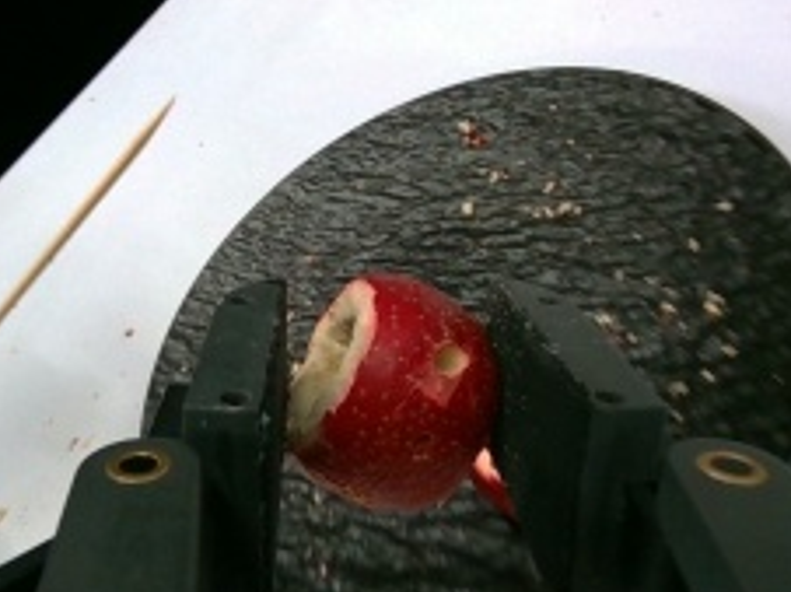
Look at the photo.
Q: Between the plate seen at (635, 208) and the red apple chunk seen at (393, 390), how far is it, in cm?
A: 15.9
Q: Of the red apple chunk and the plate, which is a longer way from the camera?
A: plate
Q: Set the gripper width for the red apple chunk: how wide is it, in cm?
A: 2.5
